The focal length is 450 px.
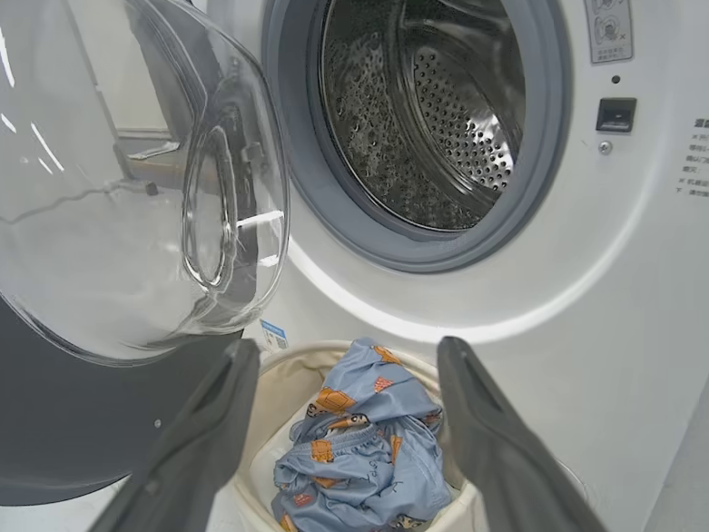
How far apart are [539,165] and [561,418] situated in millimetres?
251

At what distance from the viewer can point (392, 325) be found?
1.839ft

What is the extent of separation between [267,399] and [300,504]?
0.528 ft

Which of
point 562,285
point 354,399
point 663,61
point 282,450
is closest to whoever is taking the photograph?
point 663,61

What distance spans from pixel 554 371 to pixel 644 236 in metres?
0.159

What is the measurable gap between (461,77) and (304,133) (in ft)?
1.048

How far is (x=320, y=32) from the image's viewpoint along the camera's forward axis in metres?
0.509

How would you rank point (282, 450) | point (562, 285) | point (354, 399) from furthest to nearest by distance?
point (282, 450), point (354, 399), point (562, 285)

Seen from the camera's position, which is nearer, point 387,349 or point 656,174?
point 656,174

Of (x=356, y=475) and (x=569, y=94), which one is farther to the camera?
(x=356, y=475)

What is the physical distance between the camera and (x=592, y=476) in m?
0.446

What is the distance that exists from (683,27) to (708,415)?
0.624 metres

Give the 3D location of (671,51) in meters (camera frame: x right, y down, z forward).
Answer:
(0.191, -0.130, 0.271)

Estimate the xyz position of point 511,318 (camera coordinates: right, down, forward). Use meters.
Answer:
(0.157, 0.053, 0.449)

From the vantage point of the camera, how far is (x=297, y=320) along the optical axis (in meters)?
0.693

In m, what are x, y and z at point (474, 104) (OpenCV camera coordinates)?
(0.191, -0.259, 0.732)

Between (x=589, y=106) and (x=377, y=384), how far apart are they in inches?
12.59

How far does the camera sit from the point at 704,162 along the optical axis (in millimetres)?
279

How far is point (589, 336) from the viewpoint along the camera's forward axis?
381mm

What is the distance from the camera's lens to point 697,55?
0.851ft

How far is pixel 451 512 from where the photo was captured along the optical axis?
1.132 ft

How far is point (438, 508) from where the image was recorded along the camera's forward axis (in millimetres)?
376

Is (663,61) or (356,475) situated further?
(356,475)
